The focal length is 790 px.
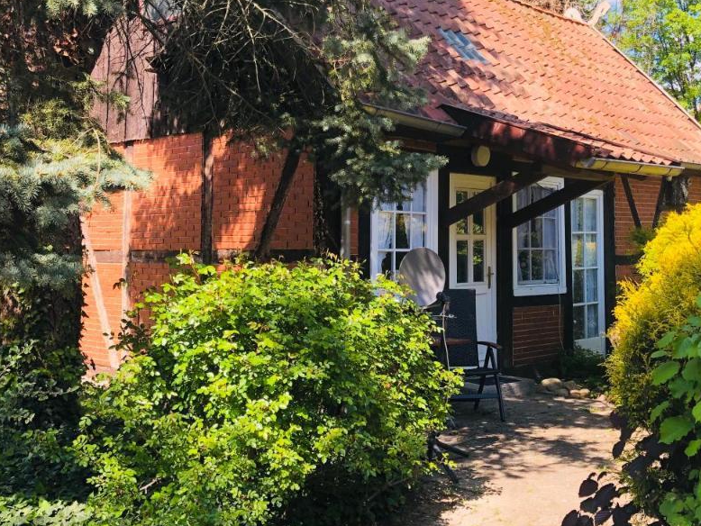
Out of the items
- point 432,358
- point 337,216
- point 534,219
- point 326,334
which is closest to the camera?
point 326,334

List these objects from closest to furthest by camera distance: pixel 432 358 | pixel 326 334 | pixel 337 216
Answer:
pixel 326 334
pixel 432 358
pixel 337 216

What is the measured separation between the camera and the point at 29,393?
4714mm

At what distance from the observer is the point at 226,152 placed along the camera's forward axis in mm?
7629

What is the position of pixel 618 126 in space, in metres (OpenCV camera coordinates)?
(3.61, -1.84, 10.32)

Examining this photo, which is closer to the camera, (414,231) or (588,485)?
(588,485)

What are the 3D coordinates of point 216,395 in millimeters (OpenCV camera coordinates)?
(-652, 651, 3938)

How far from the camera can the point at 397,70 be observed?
18.1 feet

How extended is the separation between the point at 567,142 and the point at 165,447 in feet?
15.7

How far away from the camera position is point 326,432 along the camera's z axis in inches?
155

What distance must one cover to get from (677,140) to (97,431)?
386 inches

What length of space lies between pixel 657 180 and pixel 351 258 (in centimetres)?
665

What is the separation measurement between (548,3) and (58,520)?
1567cm

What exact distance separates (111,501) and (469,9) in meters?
9.02

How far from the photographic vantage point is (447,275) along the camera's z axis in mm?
8515

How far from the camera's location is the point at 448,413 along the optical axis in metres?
4.77

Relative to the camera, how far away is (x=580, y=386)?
9.10 m

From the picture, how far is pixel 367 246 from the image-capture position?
7357 mm

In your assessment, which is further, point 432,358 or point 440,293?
point 440,293

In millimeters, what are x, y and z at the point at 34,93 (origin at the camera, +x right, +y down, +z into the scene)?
(-1930, -1045, 4948)

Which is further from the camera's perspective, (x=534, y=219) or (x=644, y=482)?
(x=534, y=219)

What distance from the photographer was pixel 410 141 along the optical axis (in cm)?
766

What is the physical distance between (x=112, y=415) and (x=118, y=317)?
15.8 feet
